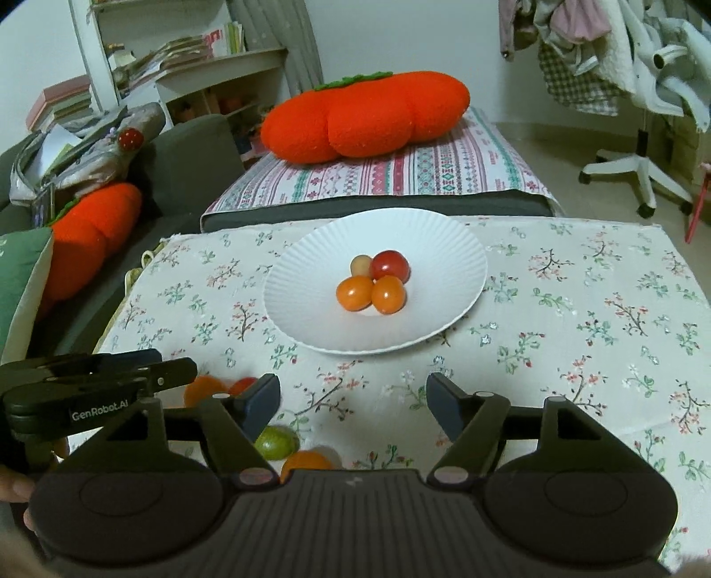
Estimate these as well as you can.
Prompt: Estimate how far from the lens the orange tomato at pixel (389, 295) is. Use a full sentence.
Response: Along the camera's viewing axis, the orange tomato at pixel (389, 295) is 292 millimetres out.

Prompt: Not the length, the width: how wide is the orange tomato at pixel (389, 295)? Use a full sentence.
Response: Edge to edge, the orange tomato at pixel (389, 295) spans 31 millimetres.

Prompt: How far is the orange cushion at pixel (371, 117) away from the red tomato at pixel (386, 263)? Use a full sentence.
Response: The straight-line distance between the orange cushion at pixel (371, 117) and the red tomato at pixel (386, 263) is 228 millimetres.

